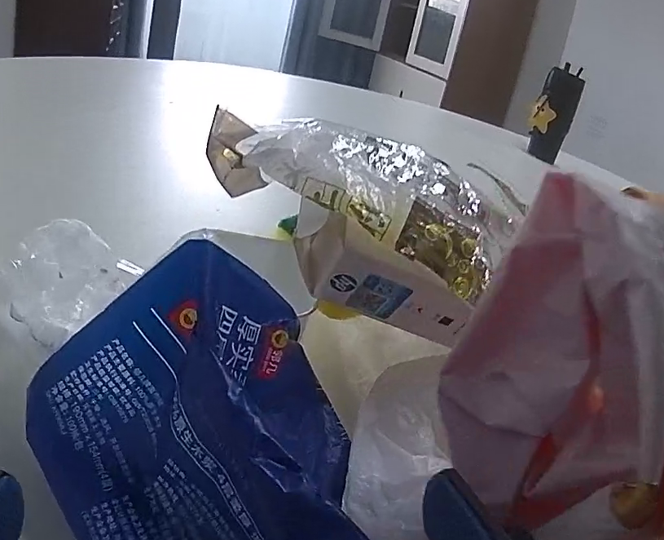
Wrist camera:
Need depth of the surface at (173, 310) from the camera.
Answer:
Roughly 14.4 centimetres.
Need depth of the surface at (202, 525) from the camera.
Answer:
Roughly 11.6 centimetres.
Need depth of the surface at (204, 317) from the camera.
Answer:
Roughly 14.1 centimetres.
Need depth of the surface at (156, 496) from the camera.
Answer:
Roughly 12.4 centimetres.
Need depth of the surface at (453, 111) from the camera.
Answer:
Roughly 238.0 centimetres.
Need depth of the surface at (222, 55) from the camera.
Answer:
Roughly 322.4 centimetres.
